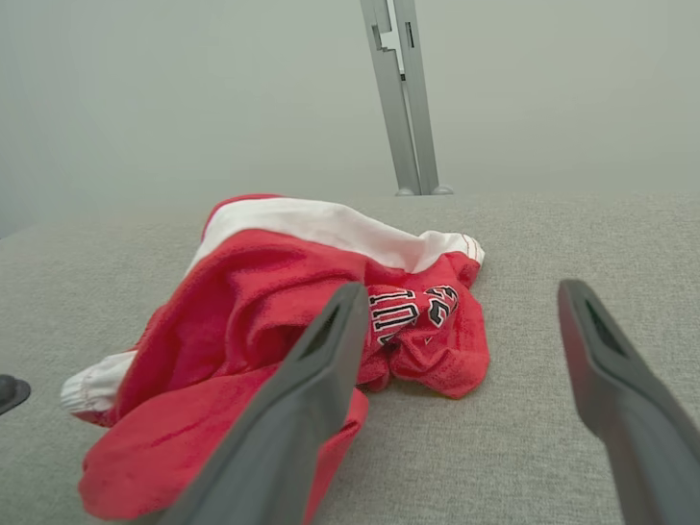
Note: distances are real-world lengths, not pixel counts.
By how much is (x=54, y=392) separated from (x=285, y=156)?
623mm

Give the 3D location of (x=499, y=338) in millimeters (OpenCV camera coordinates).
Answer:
(86, 45, 268)

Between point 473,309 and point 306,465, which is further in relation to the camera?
point 473,309

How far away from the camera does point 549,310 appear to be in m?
0.279

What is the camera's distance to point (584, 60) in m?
0.628

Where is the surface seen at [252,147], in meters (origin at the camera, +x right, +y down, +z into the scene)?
(-0.171, -0.207, 0.906)

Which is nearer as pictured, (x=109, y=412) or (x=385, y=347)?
(x=109, y=412)

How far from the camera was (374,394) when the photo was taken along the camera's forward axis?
260 mm

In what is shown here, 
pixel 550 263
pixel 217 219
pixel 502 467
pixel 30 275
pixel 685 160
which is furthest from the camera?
pixel 685 160

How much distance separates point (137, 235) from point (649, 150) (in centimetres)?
69.7

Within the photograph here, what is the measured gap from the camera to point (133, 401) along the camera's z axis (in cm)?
21.8

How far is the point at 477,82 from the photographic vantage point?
0.703 m

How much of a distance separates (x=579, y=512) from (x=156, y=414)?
0.578 feet

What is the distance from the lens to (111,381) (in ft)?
0.722

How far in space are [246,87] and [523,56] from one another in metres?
0.461

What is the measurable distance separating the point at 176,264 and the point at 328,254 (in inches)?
10.72

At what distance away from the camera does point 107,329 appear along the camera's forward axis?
0.383m

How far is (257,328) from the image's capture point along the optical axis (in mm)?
199

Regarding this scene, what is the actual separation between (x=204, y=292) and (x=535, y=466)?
16.0 cm

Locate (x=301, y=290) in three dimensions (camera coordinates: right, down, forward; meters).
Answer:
(-0.019, 0.012, 0.204)

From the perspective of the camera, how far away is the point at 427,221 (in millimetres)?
422

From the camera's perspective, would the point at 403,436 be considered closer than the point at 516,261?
Yes

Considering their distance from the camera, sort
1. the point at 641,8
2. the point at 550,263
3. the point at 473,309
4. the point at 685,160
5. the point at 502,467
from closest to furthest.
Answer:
1. the point at 502,467
2. the point at 473,309
3. the point at 550,263
4. the point at 641,8
5. the point at 685,160
